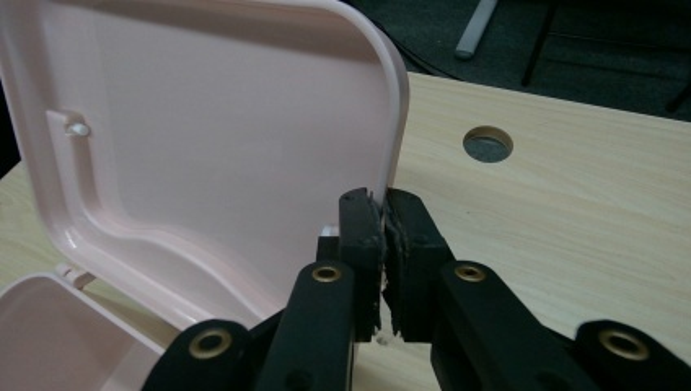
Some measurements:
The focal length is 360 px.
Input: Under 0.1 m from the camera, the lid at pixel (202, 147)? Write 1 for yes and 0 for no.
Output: 0
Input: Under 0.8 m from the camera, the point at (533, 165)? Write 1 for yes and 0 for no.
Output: 1
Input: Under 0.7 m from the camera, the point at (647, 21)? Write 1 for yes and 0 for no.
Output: 0
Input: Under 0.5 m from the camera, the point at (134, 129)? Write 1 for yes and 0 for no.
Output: 1
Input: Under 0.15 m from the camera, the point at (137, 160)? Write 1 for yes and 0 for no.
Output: 0
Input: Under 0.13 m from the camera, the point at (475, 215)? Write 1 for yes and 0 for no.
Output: 0
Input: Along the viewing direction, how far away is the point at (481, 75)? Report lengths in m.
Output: 1.274 m
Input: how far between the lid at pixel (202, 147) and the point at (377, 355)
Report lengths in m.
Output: 0.204 m
